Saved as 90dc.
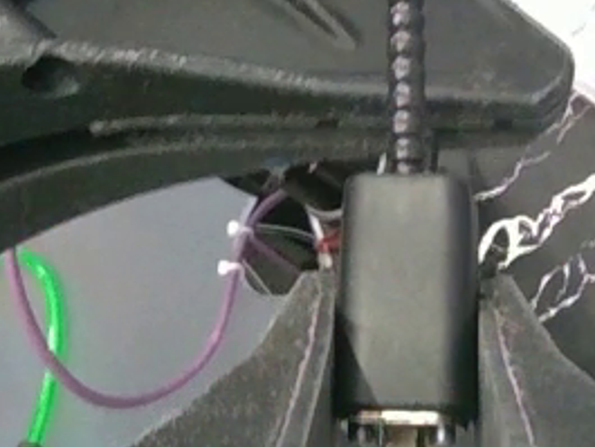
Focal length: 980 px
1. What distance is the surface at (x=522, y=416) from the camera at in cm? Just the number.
8.9
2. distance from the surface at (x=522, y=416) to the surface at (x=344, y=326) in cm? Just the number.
3.7
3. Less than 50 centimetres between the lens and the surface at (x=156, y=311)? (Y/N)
N
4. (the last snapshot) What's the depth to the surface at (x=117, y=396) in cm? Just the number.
69.0
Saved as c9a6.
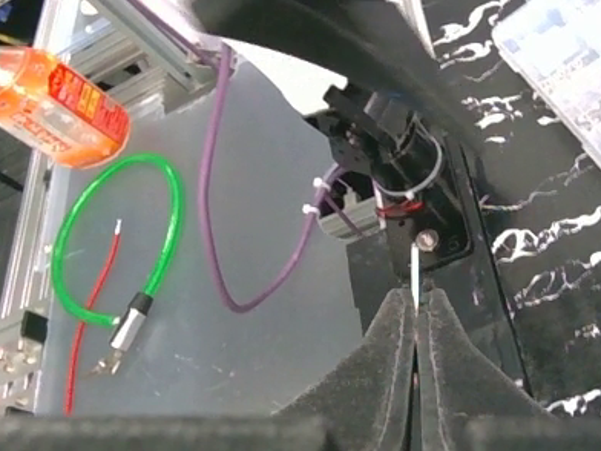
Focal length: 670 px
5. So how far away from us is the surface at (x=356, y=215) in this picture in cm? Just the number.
60.2
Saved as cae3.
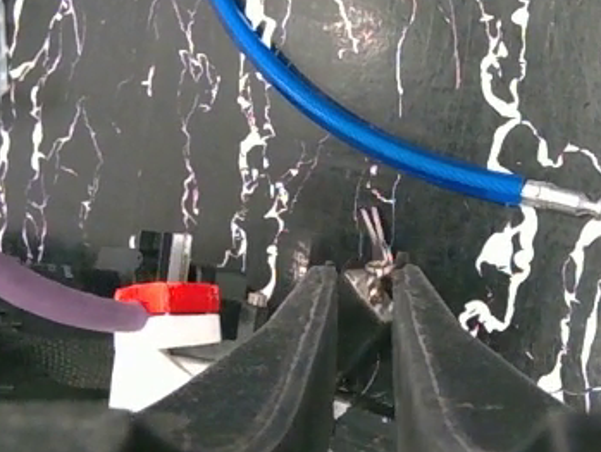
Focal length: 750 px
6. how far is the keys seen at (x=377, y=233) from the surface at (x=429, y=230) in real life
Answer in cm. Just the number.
2.5
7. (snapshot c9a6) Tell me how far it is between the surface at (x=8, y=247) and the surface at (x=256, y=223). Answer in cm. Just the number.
203.5
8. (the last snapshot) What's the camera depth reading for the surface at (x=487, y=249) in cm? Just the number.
30.9
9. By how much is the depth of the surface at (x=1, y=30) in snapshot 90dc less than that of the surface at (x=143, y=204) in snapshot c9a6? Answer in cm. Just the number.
65.0
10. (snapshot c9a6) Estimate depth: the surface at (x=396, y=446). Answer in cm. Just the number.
7.0
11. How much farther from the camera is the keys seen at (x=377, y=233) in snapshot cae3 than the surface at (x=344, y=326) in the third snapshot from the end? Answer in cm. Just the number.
21.6
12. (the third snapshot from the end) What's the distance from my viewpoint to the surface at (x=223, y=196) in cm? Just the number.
70.2
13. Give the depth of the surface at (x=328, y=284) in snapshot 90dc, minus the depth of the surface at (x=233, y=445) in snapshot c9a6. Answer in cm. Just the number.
10.2
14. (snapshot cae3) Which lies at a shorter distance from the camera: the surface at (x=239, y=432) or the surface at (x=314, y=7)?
surface at (x=239, y=432)
